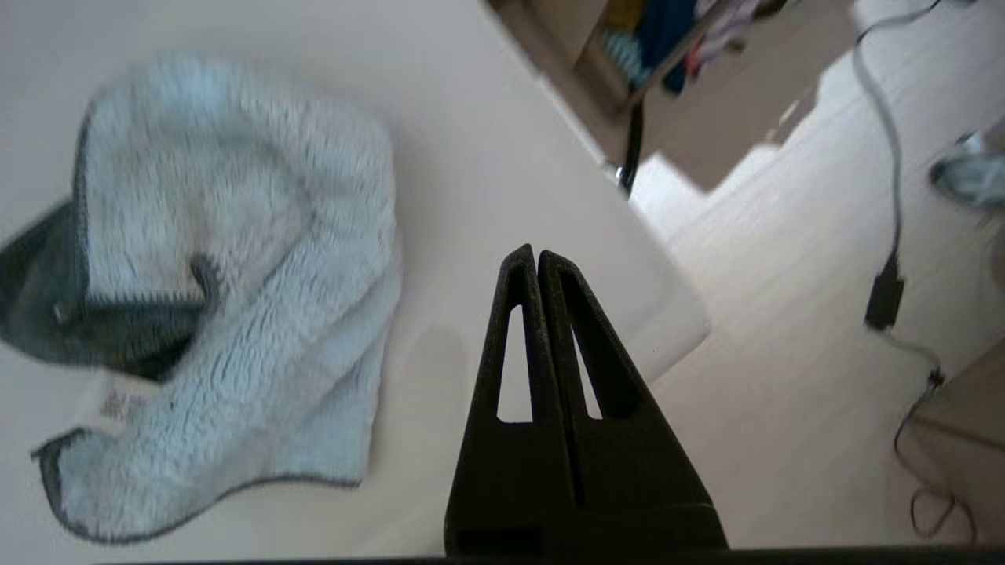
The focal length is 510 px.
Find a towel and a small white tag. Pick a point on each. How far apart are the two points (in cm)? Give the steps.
Towel: pixel (137, 265), depth ≈ 19.1 cm
Small white tag: pixel (116, 395), depth ≈ 18.9 cm
Offset in the image plane ≈ 5.0 cm
Depth offset = 19.1 - 18.9 = 0.2 cm
Straight-line distance = √(offset in the image plane² + depth offset²) = √(5.0² + 0.2²) = 5.0 cm
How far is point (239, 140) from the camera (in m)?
0.187
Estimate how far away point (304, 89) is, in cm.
19.1
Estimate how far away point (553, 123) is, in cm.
23.4
